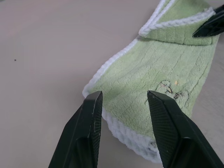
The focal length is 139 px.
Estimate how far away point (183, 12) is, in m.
0.214
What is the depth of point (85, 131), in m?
0.061
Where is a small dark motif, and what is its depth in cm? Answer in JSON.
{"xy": [171, 91], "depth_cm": 15.0}
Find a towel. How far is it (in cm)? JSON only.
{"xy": [157, 67], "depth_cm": 17.4}
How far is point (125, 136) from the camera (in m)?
0.120
